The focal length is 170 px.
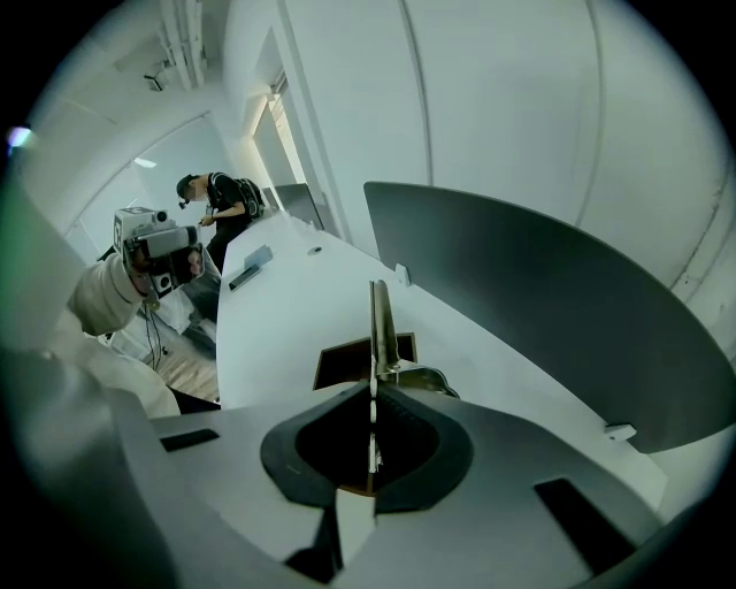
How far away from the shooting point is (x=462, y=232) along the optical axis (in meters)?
0.24

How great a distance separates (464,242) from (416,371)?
0.741 ft

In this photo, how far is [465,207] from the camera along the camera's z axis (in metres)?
0.21

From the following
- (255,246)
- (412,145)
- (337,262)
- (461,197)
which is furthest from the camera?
(255,246)

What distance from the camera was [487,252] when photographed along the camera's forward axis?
22.6cm

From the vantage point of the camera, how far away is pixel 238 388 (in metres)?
0.34

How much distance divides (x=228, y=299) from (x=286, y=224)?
696 millimetres

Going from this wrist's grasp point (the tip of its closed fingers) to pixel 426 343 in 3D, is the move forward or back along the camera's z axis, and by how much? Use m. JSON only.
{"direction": "forward", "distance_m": 0.232}

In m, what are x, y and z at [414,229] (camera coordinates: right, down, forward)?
(0.090, -0.128, 0.323)

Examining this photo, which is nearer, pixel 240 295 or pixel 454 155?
pixel 454 155

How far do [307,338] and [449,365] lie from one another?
0.32m

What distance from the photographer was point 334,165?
0.58 metres

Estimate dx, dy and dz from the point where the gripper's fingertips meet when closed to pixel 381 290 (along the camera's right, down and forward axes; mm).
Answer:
(17, -56, 29)

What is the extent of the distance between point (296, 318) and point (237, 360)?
21.3 cm

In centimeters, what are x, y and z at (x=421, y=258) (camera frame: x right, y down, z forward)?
(11.4, -7.8, 36.2)

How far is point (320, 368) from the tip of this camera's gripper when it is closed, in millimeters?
198

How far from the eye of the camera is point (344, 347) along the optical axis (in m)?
0.28

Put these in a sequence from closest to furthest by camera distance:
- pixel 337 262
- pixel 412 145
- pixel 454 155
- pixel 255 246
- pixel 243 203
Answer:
pixel 454 155 → pixel 412 145 → pixel 337 262 → pixel 255 246 → pixel 243 203

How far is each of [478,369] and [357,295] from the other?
340 mm

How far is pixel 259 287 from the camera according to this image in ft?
2.06

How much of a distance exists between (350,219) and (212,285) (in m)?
0.78

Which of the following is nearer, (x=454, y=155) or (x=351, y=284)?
(x=454, y=155)

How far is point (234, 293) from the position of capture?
640 mm

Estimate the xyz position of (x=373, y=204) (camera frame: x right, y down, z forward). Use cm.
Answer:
(1.0, -20.9, 37.4)

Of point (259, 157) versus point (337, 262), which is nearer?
point (337, 262)

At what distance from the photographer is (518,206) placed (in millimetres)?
154

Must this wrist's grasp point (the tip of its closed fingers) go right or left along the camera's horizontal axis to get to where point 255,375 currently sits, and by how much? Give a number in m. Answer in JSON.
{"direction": "left", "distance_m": 0.272}
